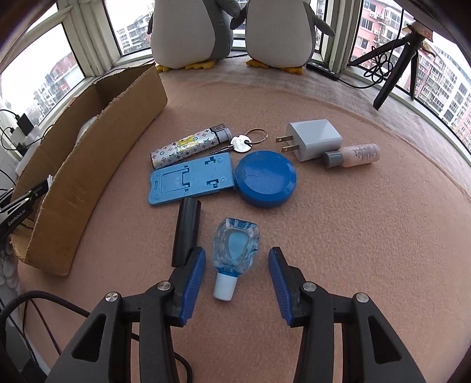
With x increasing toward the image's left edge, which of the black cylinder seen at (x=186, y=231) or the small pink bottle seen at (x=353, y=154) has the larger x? the black cylinder
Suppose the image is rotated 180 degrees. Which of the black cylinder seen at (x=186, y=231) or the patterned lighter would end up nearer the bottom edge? the patterned lighter
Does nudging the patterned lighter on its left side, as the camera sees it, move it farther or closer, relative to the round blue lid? closer
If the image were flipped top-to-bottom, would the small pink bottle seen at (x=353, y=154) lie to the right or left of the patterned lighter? right
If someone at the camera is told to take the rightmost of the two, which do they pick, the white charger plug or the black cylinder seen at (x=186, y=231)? the white charger plug
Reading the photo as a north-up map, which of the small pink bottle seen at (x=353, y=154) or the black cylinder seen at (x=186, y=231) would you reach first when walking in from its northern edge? the small pink bottle
